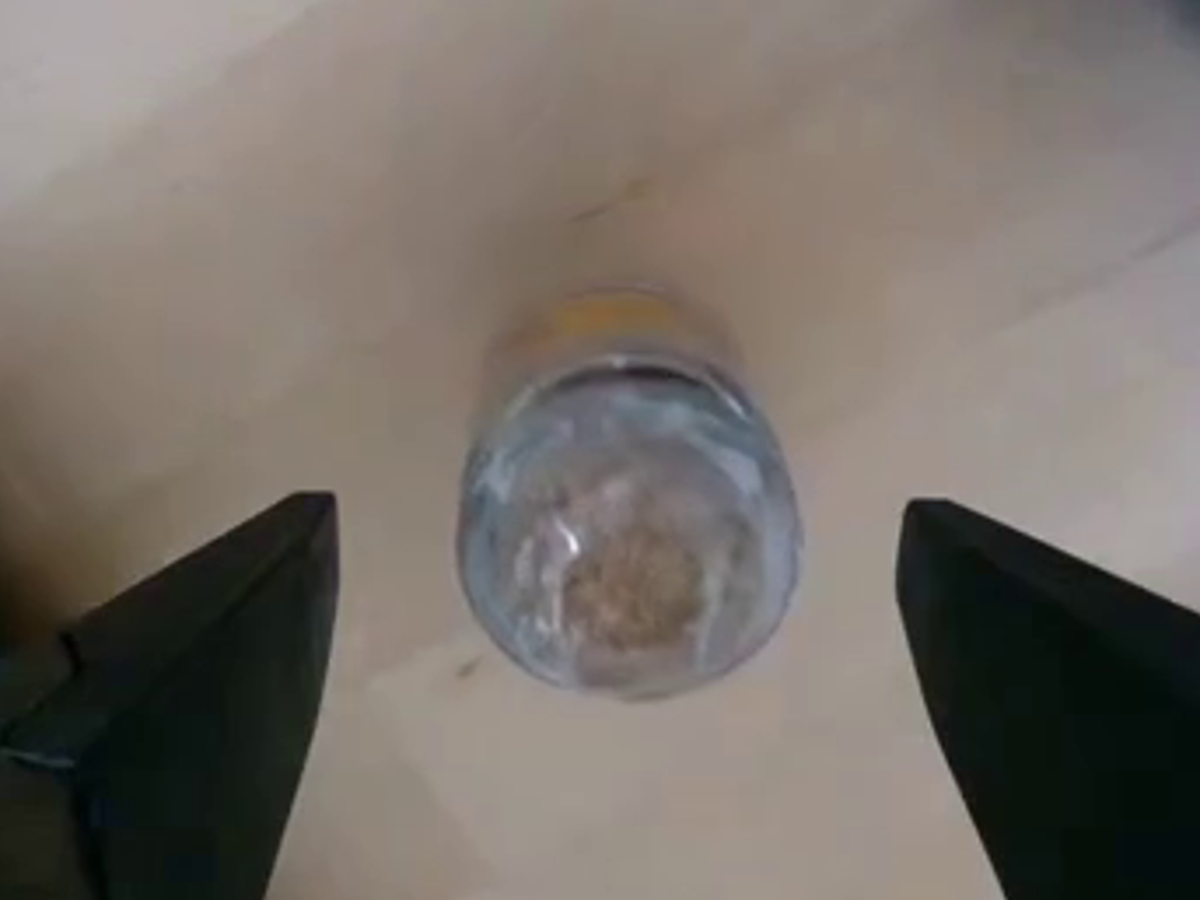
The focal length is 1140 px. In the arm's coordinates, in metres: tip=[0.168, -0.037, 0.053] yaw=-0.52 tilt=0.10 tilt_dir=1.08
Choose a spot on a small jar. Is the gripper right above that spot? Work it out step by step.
Small jar: pixel (627, 495)
Going straight down, the gripper lands at: (606, 500)
Gap right in the image ≈ 0.002 m
Gap up in the image ≈ 0.000 m
Image right, in the arm's axes = (cos(yaw), sin(yaw)) = (cos(-0.52), sin(-0.52)) = (0.868, -0.497)
Image up, in the arm's axes = (-sin(yaw), cos(yaw)) = (0.497, 0.868)
Move = gap right * image right + gap up * image up = 0.002 * (0.868, -0.497) + 0.000 * (0.497, 0.868) = (0.002, -0.001) m
Target = tip + move = (0.168, -0.037) + (0.002, -0.001) = (0.170, -0.038) m
Length of the move = sqrt(0.002^2 + (-0.001)^2) = 0.002 m
Lined up (within 0.02 m)? 0.002 < 0.02, so yes
